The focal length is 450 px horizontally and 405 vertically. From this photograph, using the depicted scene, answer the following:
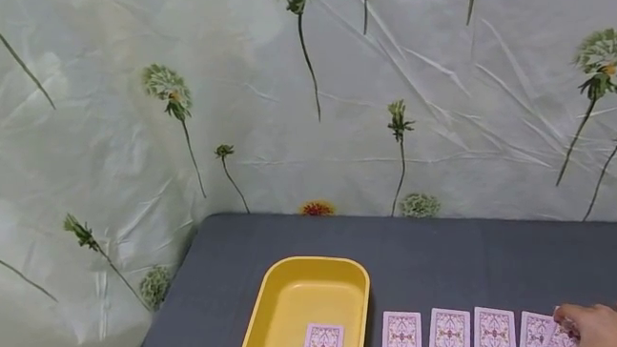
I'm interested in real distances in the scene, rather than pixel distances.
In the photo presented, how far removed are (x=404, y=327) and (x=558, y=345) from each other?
20.9 centimetres

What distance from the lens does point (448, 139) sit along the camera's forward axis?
68.6 centimetres

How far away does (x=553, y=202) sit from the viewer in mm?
730

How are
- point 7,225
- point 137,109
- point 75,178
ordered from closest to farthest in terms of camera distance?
point 7,225
point 75,178
point 137,109

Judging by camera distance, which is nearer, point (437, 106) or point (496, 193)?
point (437, 106)

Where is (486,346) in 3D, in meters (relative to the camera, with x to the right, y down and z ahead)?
(0.253, 0.273, 0.607)

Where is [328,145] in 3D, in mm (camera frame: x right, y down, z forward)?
(35, -52, 746)

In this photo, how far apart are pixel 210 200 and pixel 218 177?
0.067m

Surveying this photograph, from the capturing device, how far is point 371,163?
2.480ft

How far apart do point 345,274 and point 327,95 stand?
305mm

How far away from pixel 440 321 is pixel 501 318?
0.089m

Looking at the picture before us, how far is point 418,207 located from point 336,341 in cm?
30.8

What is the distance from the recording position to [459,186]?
755 millimetres

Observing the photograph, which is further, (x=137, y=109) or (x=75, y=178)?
(x=137, y=109)

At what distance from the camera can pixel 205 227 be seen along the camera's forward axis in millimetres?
897

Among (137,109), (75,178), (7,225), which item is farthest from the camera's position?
(137,109)

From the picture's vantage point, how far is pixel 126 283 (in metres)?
0.728

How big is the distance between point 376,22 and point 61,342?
562 mm

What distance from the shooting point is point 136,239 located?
753mm

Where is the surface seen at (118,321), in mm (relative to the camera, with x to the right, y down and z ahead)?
(-268, 233, 642)

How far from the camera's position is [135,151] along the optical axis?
2.382 feet

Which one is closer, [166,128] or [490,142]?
[490,142]

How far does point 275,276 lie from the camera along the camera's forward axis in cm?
68.6
